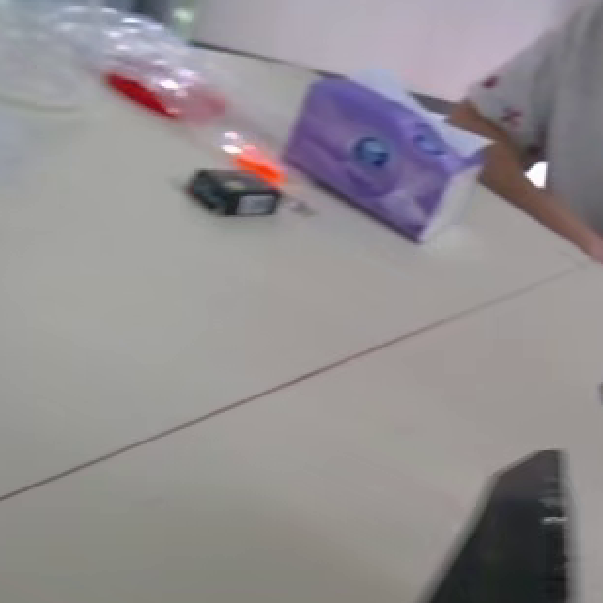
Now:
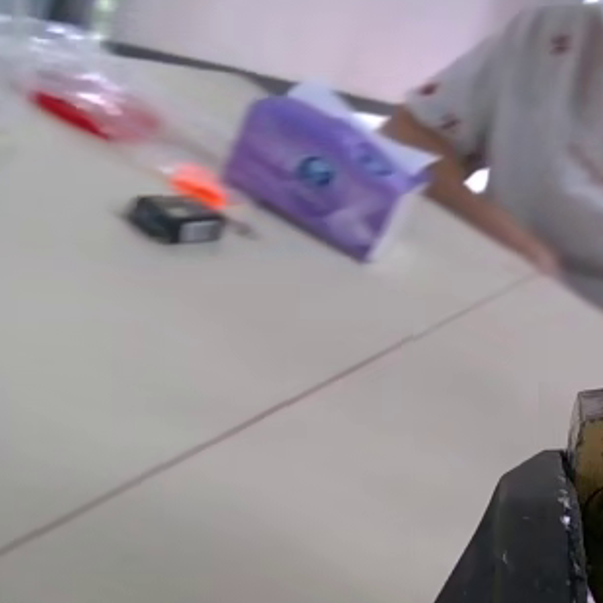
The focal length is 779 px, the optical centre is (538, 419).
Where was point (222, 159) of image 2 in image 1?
[282, 140]
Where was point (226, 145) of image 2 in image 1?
[287, 127]
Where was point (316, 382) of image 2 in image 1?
[360, 350]
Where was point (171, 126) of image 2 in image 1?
[235, 108]
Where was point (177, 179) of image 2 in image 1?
[237, 157]
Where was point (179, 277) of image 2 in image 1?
[233, 247]
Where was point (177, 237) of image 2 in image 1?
[233, 210]
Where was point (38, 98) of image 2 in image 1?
[110, 80]
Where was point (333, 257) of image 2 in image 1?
[387, 237]
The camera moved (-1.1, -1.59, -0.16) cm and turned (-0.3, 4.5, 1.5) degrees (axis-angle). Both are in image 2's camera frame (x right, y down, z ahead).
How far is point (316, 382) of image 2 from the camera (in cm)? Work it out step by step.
Same point in image 1: (360, 350)
Lens distortion: small
Corrected for the turn = (360, 350) rotated by (0.3, -4.5, -1.5) degrees = (292, 350)
Shift in y = 350 − 382 = -32 px
Pixels from centre = 350 − 419 = -69 px
Depth = (focal length × move down − pixels from centre × move ahead) / shift = (779 × (-1.59) − (-69) × (-0.16)) / (-32) = (-1238.61 − 11.04) / (-32) = -1249.65 / (-32) = 39.1 cm
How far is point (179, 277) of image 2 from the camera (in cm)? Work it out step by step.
Same point in image 1: (233, 247)
Lens distortion: small
Corrected for the turn = (233, 247) rotated by (0.3, -4.5, -1.5) degrees = (155, 246)
Shift in y = 246 − 277 = -31 px
Pixels from centre = 246 − 419 = -173 px
Depth = (focal length × move down − pixels from centre × move ahead) / shift = (779 × (-1.59) − (-173) × (-0.16)) / (-31) = (-1238.61 − 27.68) / (-31) = -1266.29 / (-31) = 40.8 cm
